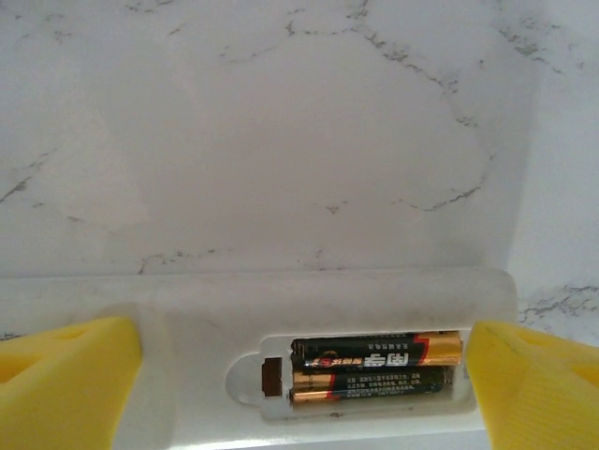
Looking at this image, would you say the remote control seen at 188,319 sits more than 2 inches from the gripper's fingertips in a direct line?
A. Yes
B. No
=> B
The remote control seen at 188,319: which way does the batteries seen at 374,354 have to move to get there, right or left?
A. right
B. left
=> B
